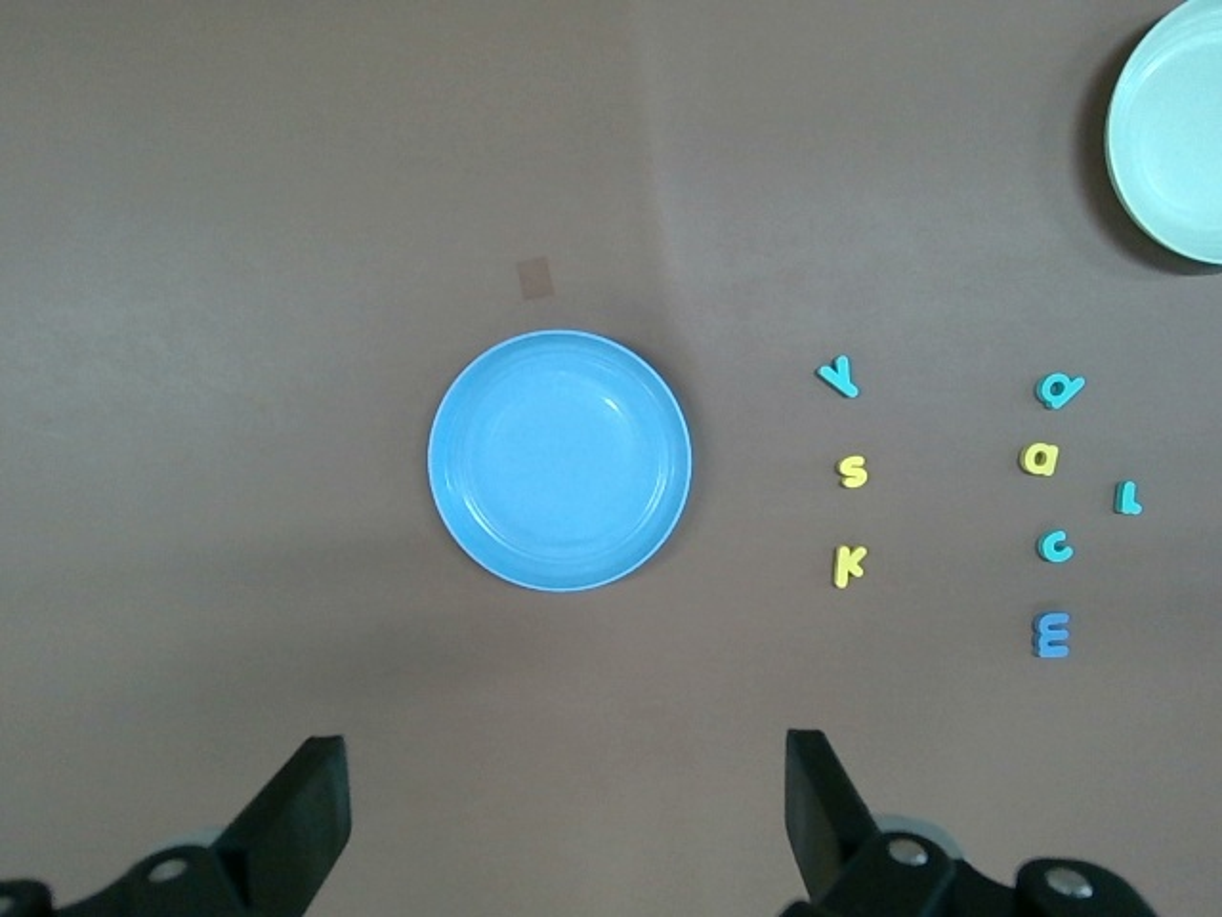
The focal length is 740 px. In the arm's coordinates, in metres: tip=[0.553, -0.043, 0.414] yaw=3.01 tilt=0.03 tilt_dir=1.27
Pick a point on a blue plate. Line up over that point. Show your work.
Blue plate: pixel (558, 444)
Going straight down, the gripper lands at: (606, 486)
Gap right in the image ~ -0.037 m
Gap up in the image ~ 0.033 m
Image right, in the arm's axes = (cos(yaw), sin(yaw)) = (cos(3.01), sin(3.01)) = (-0.991, 0.131)
Image up, in the arm's axes = (-sin(yaw), cos(yaw)) = (-0.131, -0.991)
Move = gap right * image right + gap up * image up = -0.037 * (-0.991, 0.131) + 0.033 * (-0.131, -0.991) = (0.032, -0.038) m
Target = tip + move = (0.553, -0.043) + (0.032, -0.038) = (0.585, -0.081) m
Distance to move = sqrt(0.032**2 + (-0.038)**2) = 0.050 m
Lined up before moving (within 0.02 m)? 0.050 >= 0.02, so no
